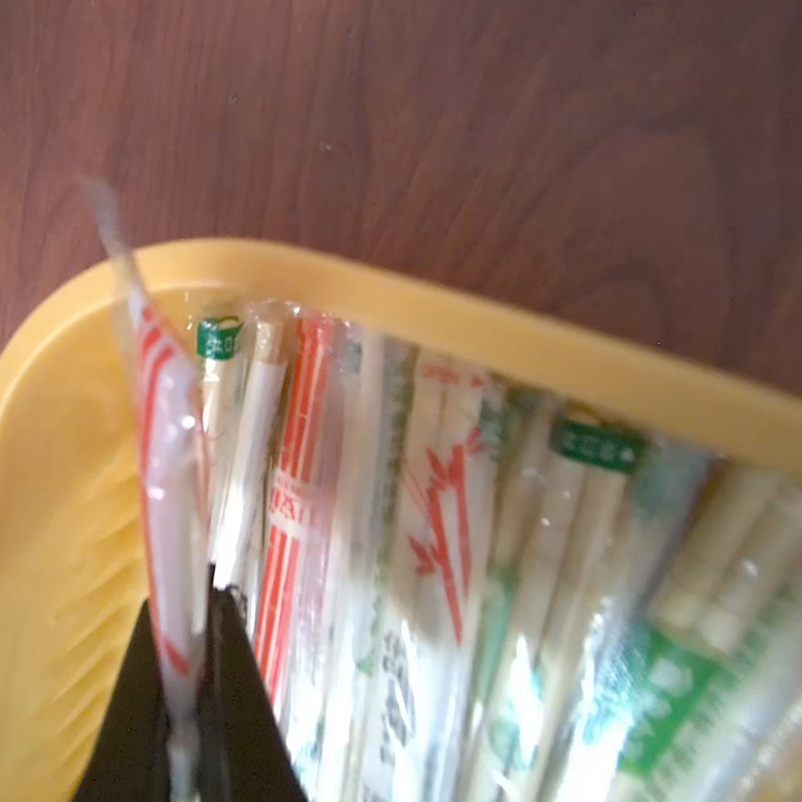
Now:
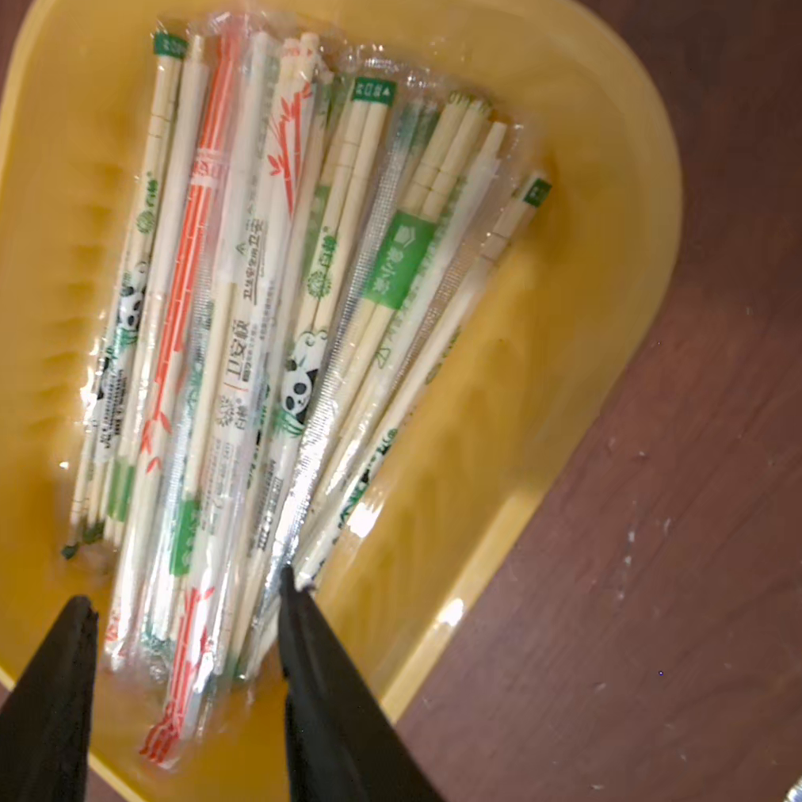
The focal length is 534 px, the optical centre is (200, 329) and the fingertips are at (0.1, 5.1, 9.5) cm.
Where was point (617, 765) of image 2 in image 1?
out of view
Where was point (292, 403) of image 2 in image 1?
out of view
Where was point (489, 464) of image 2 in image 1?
out of view
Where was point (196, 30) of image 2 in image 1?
[262, 315]
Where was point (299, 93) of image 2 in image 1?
[462, 446]
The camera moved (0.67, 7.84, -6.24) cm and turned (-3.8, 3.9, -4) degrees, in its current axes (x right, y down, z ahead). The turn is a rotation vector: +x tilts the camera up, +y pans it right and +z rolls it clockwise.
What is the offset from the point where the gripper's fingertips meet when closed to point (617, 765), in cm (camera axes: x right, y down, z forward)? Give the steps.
Same point in image 1: out of view, so can't triangulate
Estimated depth ≈ 17.2 cm
Right of the camera ≈ 13.5 cm
Down from the camera ≈ 13.1 cm
Offset = (right, down, depth) − fingertips = (13.5, 13.1, 17.2) − (0.1, 5.1, 9.5) = (13.4, 8.0, 7.7) cm
Between the fingers? no
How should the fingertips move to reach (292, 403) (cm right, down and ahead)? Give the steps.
Same point in image 1: out of view, so can't triangulate
Estimated depth ≈ 17.7 cm
Right of the camera ≈ 3.0 cm
Down from the camera ≈ 2.3 cm
Offset = (right, down, depth) − fingertips = (3.0, 2.3, 17.7) − (0.1, 5.1, 9.5) = (2.9, -2.8, 8.2) cm
Between the fingers? no
